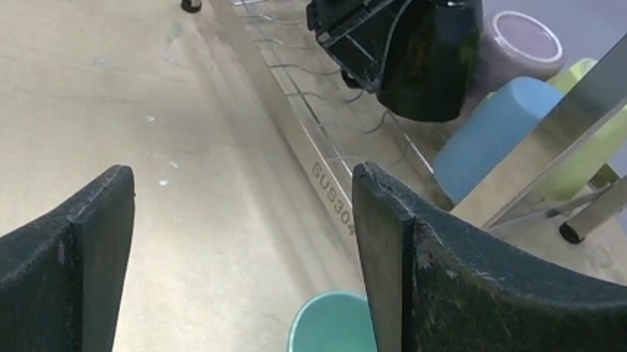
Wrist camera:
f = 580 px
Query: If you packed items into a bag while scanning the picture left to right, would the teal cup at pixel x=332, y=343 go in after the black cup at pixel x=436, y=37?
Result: No.
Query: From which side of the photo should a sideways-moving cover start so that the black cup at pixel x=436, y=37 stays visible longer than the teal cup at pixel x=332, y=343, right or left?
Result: Left.
